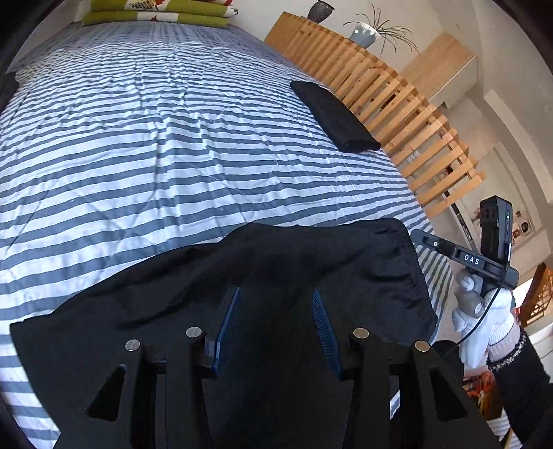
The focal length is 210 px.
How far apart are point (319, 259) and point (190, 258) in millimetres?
117

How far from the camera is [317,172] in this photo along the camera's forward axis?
318 mm

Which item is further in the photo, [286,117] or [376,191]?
[376,191]

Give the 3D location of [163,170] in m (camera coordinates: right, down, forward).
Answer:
(-0.116, -0.066, 0.186)

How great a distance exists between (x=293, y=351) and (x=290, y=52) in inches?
50.24

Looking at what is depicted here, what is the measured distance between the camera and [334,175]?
13.56 inches

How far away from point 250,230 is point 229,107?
23.7cm

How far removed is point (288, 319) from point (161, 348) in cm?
11.8

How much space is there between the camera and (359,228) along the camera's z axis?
252 millimetres

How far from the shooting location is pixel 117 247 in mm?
134

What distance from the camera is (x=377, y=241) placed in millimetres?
257

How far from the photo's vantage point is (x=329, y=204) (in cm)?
29.3

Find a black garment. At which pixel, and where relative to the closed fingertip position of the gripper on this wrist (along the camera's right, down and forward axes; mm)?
[277,263], offset (0, -12, 46)

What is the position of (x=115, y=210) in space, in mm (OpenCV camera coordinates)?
(-141, -22, 144)

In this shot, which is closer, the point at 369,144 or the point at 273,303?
the point at 273,303

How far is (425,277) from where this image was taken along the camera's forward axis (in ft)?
1.185

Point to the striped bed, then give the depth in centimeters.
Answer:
[173, 138], 20.9 centimeters

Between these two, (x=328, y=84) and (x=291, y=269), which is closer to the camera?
(x=291, y=269)

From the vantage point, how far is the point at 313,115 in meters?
0.439

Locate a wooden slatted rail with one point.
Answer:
(397, 104)
